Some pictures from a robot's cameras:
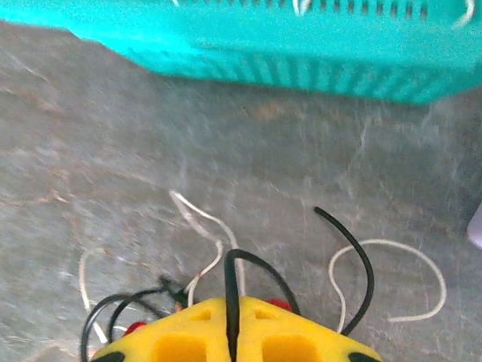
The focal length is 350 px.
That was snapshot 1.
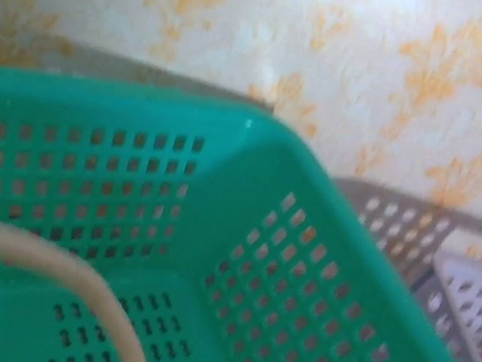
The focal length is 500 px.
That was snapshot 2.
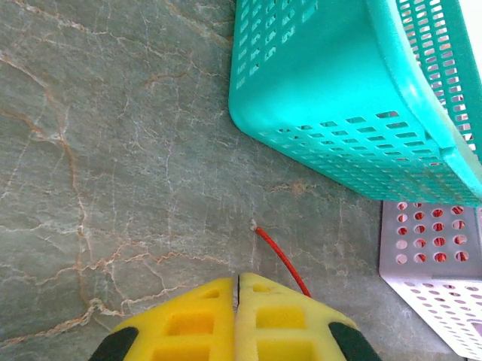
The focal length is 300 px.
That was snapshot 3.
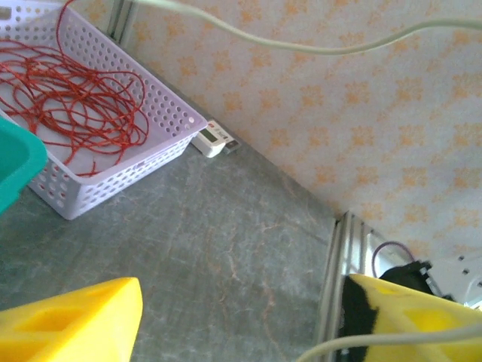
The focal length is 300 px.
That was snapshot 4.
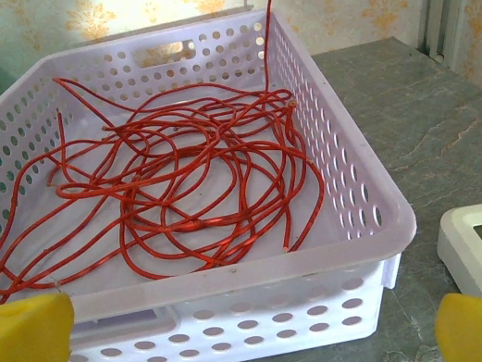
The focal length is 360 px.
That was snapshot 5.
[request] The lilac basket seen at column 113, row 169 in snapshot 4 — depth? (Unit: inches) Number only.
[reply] 12.5
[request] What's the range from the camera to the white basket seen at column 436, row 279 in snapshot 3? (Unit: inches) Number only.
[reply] 9.4
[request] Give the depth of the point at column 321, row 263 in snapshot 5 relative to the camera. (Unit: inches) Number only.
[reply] 4.7
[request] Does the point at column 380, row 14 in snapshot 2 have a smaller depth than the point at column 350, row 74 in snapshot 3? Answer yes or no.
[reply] No
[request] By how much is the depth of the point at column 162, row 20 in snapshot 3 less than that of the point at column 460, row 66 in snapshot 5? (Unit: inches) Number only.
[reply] 10.9
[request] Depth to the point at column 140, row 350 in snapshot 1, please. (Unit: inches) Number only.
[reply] 2.5
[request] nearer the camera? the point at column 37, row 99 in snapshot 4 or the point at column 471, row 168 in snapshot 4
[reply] point at column 37, row 99 in snapshot 4
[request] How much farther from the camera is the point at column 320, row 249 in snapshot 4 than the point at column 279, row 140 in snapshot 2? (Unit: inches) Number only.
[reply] 11.8
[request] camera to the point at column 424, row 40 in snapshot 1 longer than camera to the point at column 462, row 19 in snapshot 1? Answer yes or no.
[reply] No
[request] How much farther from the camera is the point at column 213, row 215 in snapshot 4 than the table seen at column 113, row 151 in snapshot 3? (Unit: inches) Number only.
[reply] 13.5
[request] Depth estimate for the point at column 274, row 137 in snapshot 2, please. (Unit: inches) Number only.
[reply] 10.3
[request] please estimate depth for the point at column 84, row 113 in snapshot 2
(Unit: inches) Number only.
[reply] 8.3
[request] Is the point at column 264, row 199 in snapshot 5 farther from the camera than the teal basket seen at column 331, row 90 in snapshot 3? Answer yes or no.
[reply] Yes
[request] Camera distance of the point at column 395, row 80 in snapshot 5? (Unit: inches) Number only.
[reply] 14.8
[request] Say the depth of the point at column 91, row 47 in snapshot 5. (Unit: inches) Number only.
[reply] 15.1
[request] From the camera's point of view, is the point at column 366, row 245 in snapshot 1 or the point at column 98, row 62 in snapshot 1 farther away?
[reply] point at column 98, row 62 in snapshot 1
